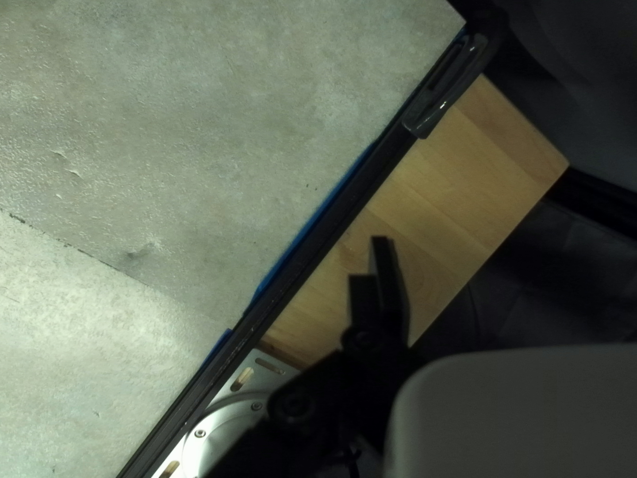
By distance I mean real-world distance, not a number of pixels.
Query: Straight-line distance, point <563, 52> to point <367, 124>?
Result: 13.9 centimeters
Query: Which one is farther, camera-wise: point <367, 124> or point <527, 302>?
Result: point <527, 302>
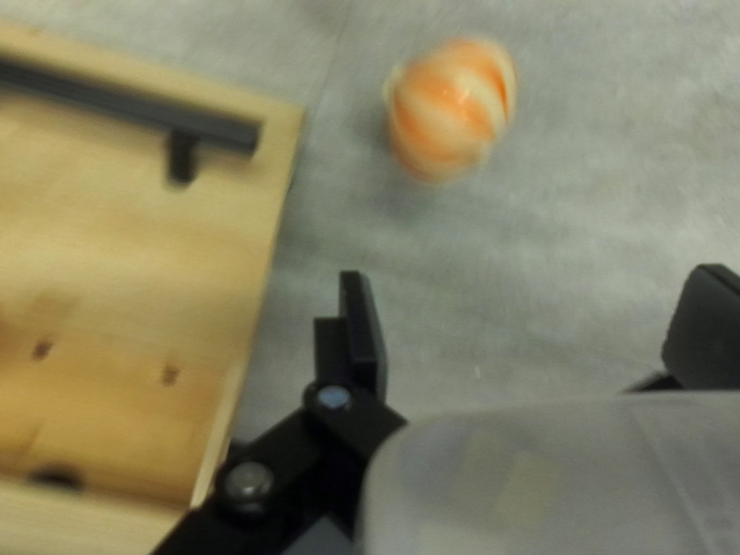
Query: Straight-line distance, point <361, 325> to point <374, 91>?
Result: 15.4 centimeters
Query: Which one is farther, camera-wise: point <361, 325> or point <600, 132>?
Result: point <600, 132>
